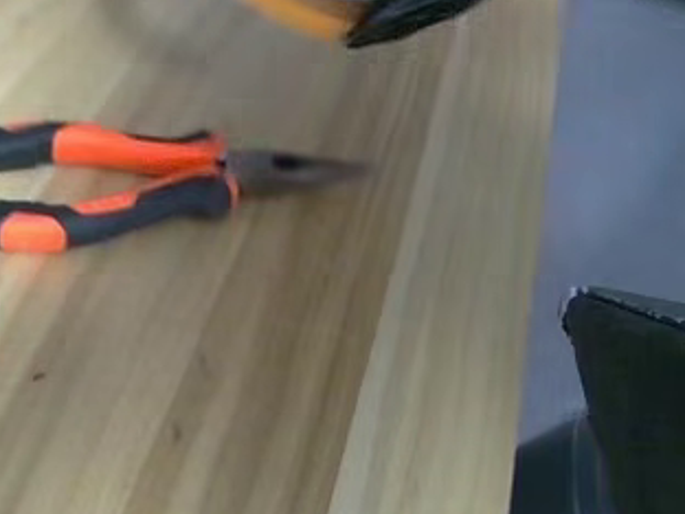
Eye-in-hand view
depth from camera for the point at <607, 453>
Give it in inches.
3.9 in
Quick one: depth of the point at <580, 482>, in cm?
39.0 cm
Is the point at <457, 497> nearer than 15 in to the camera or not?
Yes
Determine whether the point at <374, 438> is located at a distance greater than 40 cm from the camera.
No
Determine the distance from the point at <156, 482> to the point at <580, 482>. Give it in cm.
21.4 cm
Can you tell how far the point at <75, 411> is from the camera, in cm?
25.4 cm
